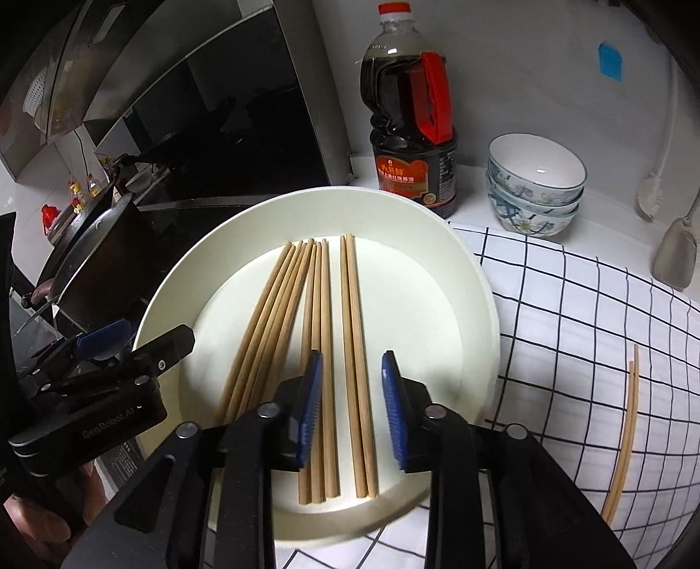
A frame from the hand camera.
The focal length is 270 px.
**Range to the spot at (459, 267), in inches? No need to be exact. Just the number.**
7

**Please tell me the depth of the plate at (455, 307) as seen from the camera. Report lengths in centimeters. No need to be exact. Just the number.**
20

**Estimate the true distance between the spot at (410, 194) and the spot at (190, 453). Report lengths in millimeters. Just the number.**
298

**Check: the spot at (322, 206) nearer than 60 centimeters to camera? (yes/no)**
Yes.

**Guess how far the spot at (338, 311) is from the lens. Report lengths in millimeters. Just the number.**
233

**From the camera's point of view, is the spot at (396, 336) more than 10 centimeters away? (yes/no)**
Yes.

